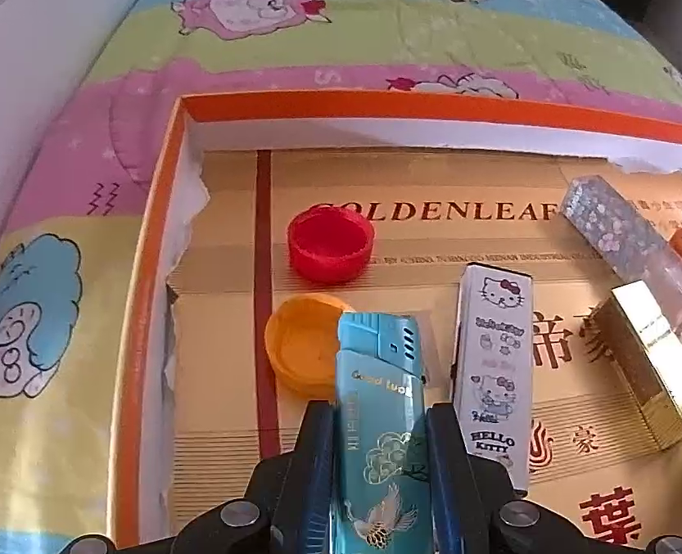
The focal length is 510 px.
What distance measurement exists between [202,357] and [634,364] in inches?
5.81

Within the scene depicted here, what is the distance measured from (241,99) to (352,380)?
0.457 ft

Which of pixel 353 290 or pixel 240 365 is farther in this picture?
pixel 353 290

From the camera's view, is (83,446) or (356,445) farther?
(83,446)

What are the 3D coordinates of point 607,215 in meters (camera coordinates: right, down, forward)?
(0.111, -0.026, 0.190)

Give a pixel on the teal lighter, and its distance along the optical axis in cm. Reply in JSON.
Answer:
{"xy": [381, 461], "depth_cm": 11.1}

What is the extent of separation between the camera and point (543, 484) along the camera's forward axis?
138mm

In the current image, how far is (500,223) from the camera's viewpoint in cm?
20.8

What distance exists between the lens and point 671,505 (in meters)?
0.133

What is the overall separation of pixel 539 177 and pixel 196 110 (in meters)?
0.165

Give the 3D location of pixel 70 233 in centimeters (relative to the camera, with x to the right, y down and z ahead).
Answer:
(-11.6, -1.9, 19.3)

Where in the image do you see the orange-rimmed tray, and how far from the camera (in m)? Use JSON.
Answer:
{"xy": [152, 249], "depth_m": 0.158}

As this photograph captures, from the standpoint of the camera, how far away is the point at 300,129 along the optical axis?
0.221 metres

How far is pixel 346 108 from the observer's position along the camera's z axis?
21.5 cm

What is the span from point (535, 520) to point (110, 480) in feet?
0.304

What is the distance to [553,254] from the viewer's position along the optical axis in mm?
197

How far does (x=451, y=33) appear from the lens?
0.337 m

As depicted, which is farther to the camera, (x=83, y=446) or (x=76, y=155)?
(x=76, y=155)

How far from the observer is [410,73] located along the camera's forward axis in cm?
29.1
